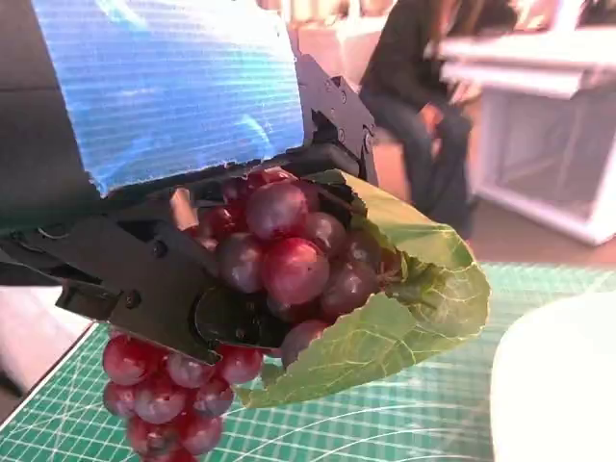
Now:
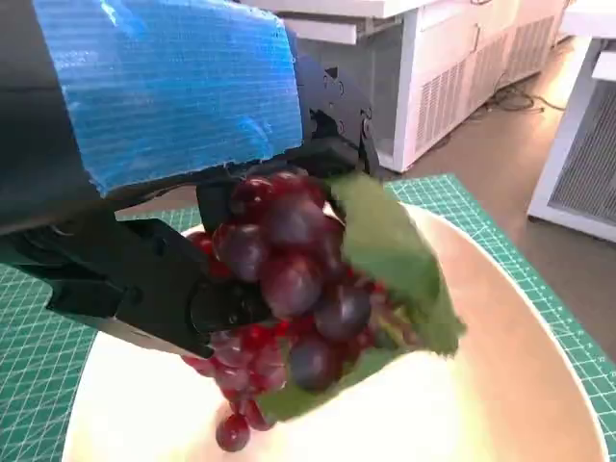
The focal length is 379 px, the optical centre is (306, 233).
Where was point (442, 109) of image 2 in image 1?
out of view
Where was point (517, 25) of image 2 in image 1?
out of view
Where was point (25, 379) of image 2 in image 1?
[338, 429]
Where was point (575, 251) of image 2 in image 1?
out of view
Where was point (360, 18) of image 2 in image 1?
[585, 66]
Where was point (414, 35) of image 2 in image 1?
out of view
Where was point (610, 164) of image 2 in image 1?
out of view
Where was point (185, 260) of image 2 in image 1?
on the gripper
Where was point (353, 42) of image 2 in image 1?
[570, 92]
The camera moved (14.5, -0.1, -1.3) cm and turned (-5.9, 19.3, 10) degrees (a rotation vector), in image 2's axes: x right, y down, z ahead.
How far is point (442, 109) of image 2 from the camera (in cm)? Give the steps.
Same point in image 1: out of view, so can't triangulate
Depth ~ 203.2 cm
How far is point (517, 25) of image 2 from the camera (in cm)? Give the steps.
Same point in image 1: out of view, so can't triangulate
Depth ~ 243.9 cm
